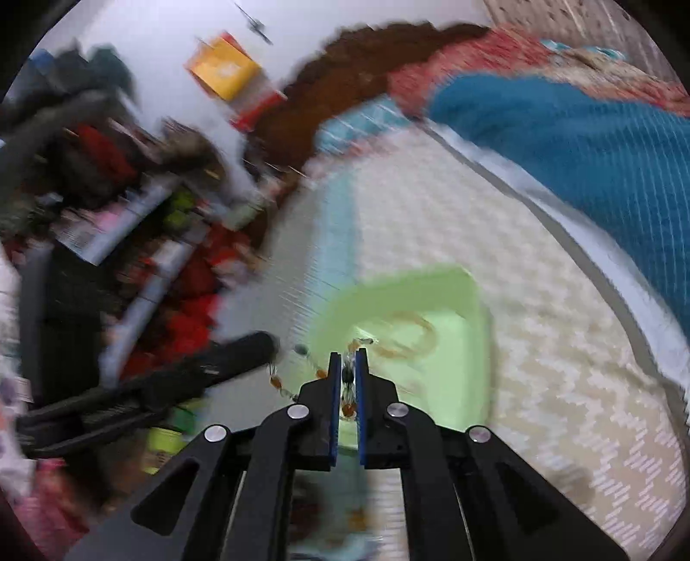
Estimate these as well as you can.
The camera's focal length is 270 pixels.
- the spot at pixel <566, 211> camera distance: 23.2 cm.
- the spot at pixel <524, 416> depth value: 15.0 cm.
- the spot at pixel <540, 221> ↔ the spot at pixel <390, 165> distance: 49.7 cm.
